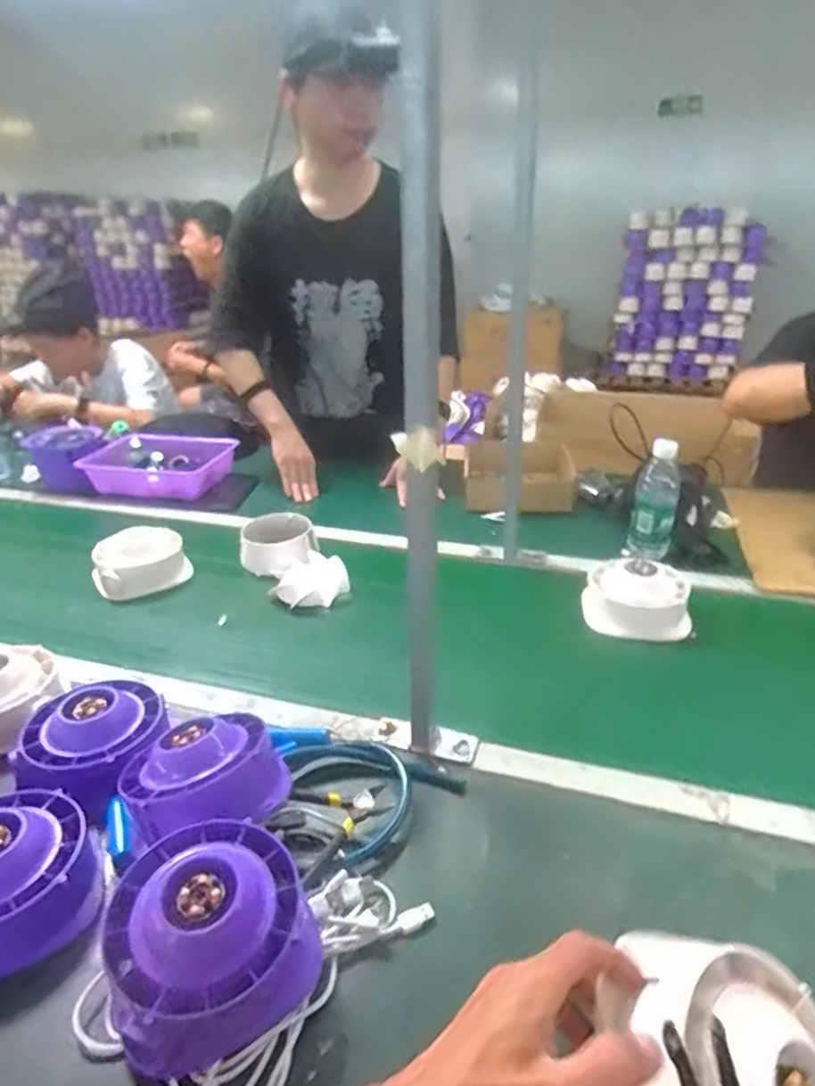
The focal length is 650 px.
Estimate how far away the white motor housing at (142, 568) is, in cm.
102.6
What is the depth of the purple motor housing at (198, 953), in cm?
45.3
